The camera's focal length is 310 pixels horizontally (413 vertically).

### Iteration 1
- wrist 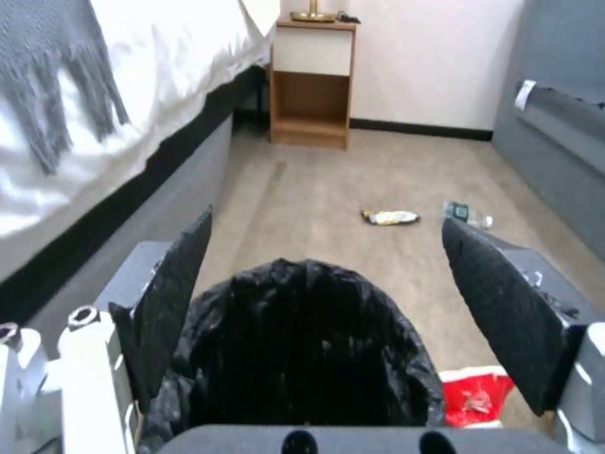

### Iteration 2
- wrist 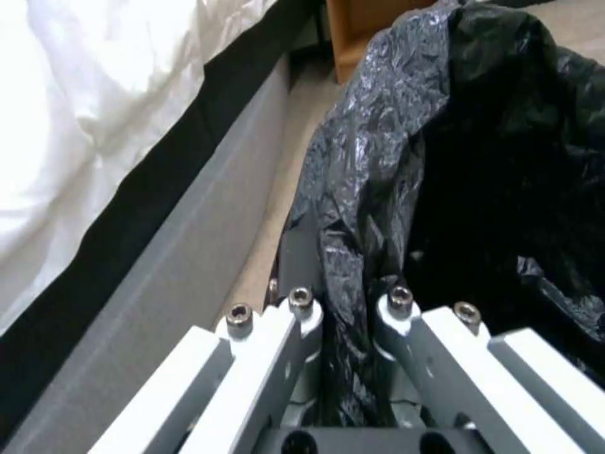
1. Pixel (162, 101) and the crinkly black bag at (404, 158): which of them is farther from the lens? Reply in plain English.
Pixel (162, 101) sits farther back.
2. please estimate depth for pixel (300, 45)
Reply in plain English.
Maybe 59.0 inches.
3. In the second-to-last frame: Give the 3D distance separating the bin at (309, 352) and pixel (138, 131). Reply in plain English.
Approximately 16.5 inches.
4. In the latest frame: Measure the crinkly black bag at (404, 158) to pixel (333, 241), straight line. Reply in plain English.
It's about 1.5 inches.
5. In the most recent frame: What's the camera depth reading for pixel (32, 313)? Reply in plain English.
Approximately 13.0 inches.
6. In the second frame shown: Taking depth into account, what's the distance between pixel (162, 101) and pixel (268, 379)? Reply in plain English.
That's roughly 17.6 inches.
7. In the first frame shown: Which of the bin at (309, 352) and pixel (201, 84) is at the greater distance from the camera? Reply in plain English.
I think pixel (201, 84).
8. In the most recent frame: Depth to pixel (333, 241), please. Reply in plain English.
Roughly 4.2 inches.
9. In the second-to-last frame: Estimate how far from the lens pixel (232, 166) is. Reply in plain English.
Depth: 54.2 inches.
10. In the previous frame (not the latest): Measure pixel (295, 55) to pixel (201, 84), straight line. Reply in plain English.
I get 30.3 inches.
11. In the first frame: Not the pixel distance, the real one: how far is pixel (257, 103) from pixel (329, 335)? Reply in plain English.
It comes to 64.2 inches.
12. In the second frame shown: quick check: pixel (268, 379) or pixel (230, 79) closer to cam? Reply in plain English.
Pixel (268, 379), by the look of it.
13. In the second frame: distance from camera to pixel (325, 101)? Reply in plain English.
Pixel (325, 101) sits about 44.9 inches away.
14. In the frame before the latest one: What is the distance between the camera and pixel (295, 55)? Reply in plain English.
I'd say 56.6 inches.
